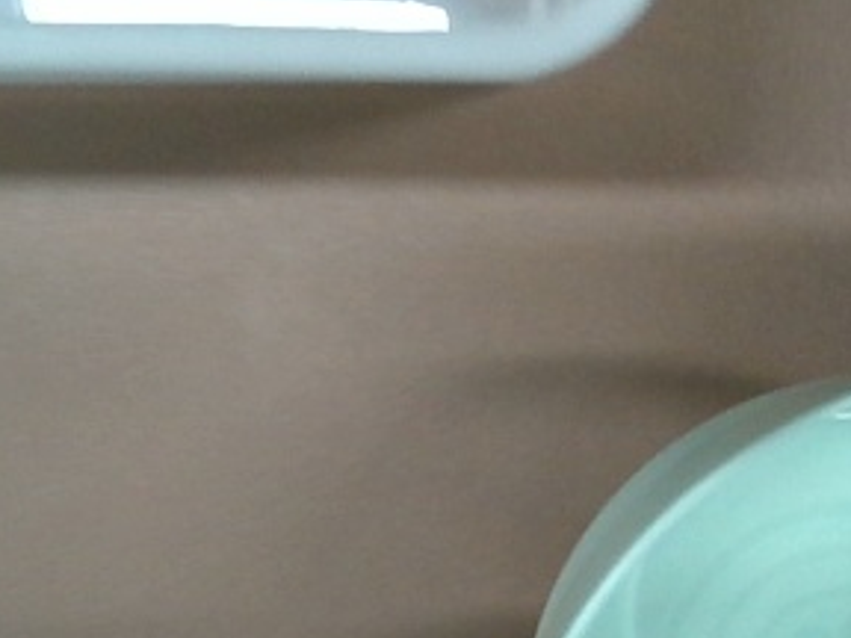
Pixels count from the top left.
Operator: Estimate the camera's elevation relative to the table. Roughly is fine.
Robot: 206mm.
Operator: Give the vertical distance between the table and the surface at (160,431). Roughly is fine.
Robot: 0mm.
